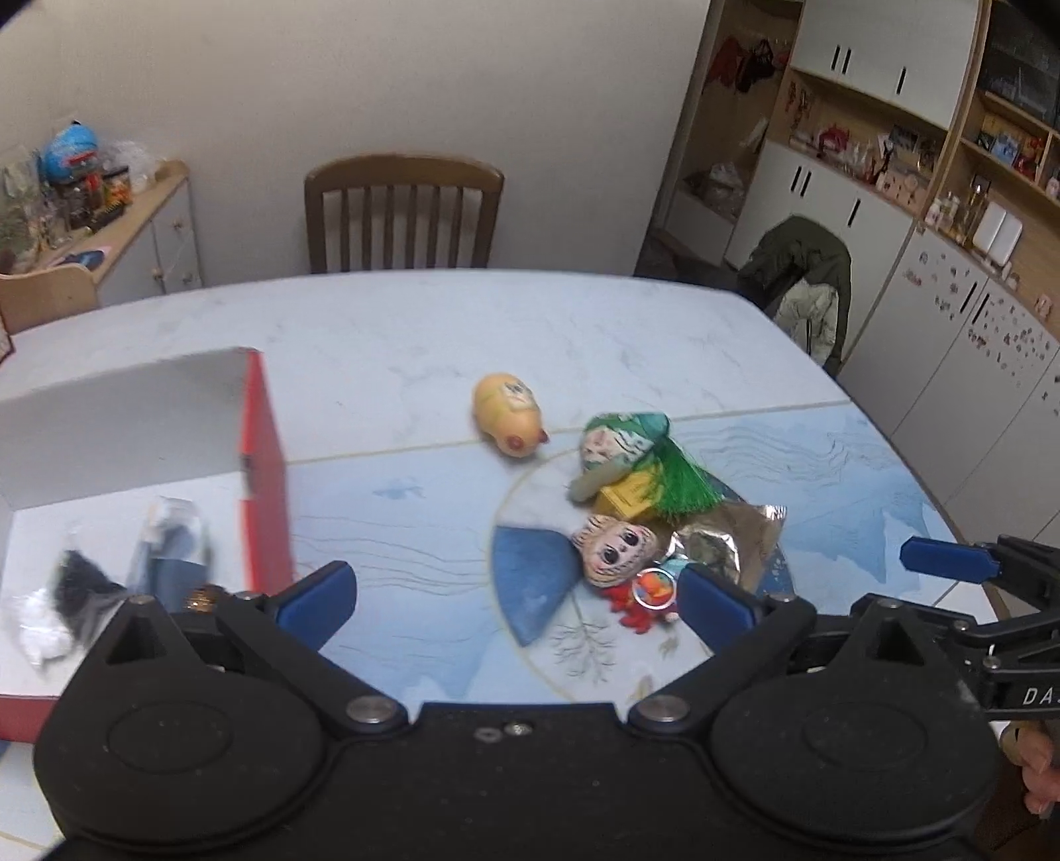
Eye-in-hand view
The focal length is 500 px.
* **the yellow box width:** 39 millimeters
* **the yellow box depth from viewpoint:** 340 millimeters
